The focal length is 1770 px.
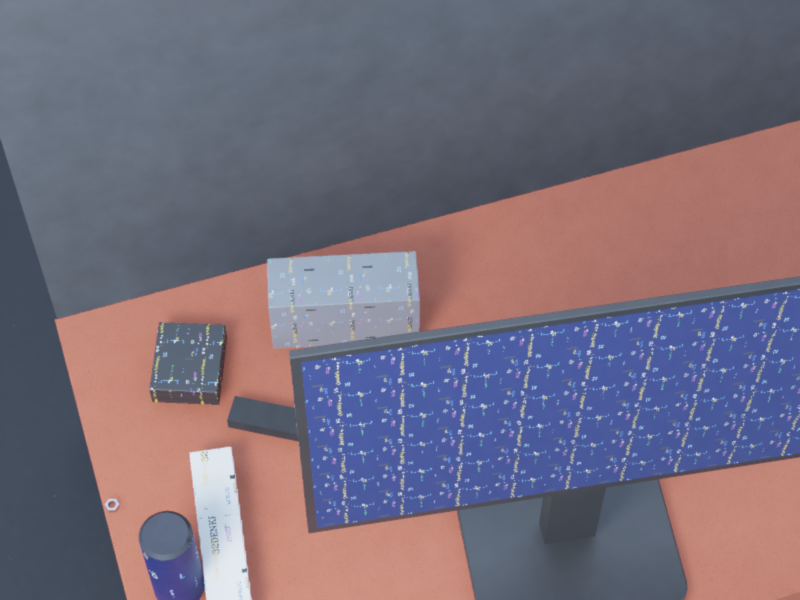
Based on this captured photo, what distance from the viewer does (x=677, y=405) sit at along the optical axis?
1.610 meters

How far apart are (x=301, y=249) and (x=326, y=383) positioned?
115.1cm

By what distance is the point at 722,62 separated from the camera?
2552mm

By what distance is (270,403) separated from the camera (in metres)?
1.933

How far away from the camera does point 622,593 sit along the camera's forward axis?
1821mm

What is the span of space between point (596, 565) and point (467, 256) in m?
0.412

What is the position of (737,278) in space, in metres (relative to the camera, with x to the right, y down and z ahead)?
(0.389, -0.025, 2.039)

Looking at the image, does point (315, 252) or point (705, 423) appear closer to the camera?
point (705, 423)

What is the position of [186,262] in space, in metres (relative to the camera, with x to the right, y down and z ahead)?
(-0.307, -0.054, 2.541)

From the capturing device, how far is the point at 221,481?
1.859 m

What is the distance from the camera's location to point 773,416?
1.663 m

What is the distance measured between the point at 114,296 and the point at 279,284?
684 mm

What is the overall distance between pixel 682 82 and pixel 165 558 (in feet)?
3.948

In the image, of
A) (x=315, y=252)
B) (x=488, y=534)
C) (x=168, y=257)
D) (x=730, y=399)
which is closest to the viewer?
(x=730, y=399)

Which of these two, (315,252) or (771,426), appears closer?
(771,426)

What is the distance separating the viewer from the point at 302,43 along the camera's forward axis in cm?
222.5

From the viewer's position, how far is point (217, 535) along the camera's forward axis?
1826mm

